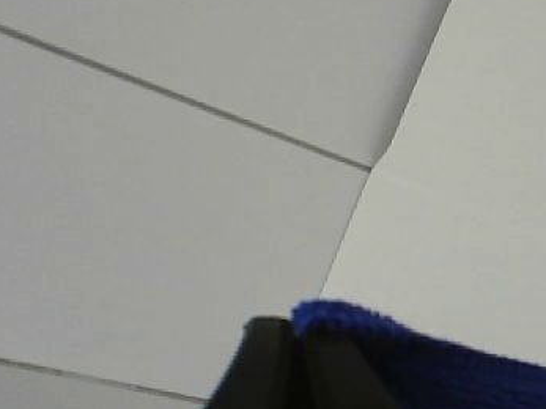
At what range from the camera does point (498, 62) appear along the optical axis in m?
0.906

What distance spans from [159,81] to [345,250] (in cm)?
35.1

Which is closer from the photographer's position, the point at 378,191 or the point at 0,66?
the point at 0,66

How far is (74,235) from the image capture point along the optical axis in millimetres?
868

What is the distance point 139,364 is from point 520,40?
582 mm

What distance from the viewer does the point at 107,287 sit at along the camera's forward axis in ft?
2.930

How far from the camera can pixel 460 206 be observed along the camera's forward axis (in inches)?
35.41

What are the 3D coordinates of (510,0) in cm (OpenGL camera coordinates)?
(28.4, 24.4, -91.6)

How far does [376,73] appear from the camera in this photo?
0.977m

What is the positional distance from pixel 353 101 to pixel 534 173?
0.254 meters

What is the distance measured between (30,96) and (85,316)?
0.831 ft

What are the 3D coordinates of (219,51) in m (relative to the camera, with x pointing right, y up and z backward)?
(-0.062, 0.178, -0.893)

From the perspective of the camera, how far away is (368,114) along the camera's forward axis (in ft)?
3.232

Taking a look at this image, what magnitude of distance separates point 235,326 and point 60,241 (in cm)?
23.9

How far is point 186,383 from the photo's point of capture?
95.6 cm

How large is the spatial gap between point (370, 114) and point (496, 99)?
0.164 meters

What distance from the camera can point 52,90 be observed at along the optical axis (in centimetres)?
83.1

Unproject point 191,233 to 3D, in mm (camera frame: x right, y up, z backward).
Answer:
(-96, -34, -920)

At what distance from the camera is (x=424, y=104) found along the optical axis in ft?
3.331
